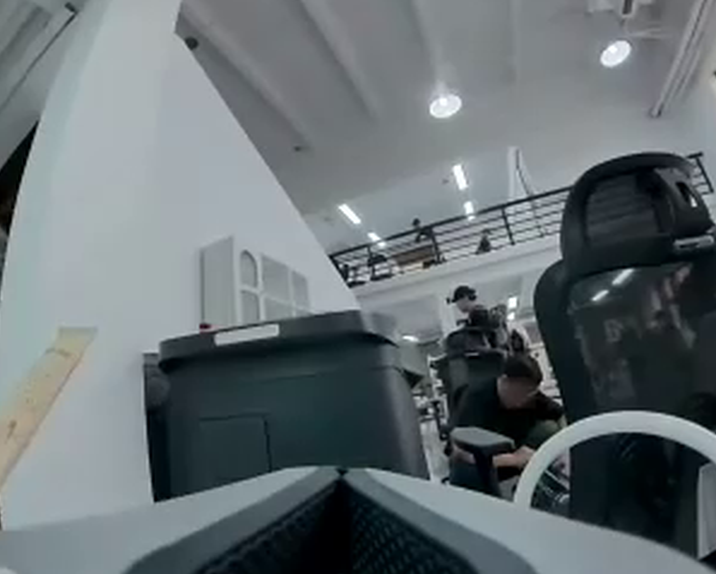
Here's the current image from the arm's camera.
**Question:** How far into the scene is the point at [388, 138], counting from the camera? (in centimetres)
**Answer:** approx. 606.5 centimetres

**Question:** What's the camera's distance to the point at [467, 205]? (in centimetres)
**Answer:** approx. 612.3 centimetres

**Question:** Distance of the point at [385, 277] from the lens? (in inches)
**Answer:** approx. 232.0 inches

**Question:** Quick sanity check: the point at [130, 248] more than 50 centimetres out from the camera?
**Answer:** yep

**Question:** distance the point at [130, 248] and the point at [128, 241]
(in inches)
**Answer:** approx. 0.7 inches

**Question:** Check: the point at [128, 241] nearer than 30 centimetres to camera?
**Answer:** nope

